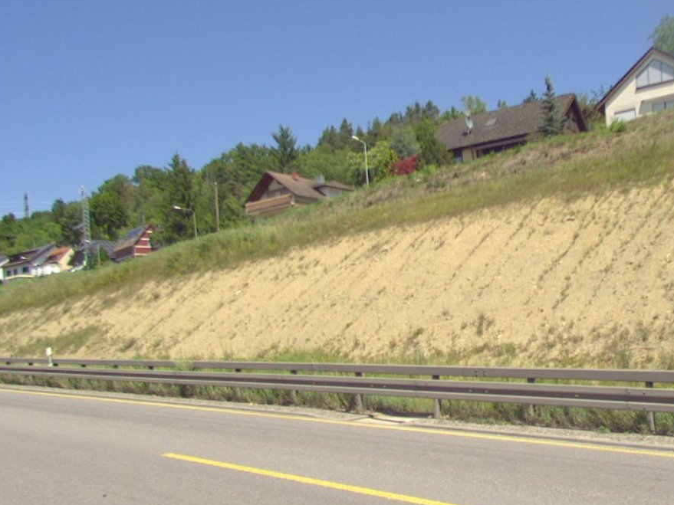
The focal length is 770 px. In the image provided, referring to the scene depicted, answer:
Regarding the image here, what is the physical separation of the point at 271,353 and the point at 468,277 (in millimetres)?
6552

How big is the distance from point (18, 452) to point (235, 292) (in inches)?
837

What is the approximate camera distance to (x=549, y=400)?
1061 centimetres

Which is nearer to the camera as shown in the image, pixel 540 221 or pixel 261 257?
pixel 540 221

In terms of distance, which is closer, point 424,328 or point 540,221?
point 424,328

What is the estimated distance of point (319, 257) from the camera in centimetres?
3064

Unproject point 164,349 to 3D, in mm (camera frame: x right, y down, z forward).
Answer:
(-6356, 3580, 29789)

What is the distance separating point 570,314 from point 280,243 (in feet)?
63.0

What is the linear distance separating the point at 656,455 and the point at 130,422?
386 inches

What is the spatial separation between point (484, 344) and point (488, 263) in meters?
4.67

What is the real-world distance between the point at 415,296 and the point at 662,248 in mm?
7408

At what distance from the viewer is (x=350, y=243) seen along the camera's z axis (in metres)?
30.3

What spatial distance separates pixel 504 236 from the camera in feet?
76.2

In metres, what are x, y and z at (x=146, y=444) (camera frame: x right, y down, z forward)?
(-2.74, 2.72, 11.44)

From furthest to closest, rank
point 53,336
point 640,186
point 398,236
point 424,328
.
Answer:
point 53,336, point 398,236, point 640,186, point 424,328

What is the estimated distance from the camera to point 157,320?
33.6m

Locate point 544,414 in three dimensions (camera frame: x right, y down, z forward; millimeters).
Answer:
(3128, 2365, 11076)

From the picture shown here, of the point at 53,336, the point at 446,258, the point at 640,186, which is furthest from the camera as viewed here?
the point at 53,336

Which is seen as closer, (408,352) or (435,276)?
(408,352)

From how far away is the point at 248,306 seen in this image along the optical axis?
29610mm

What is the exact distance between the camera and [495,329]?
18225 mm

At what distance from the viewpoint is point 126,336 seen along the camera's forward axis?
33.7 m

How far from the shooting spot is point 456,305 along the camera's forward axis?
20.5m
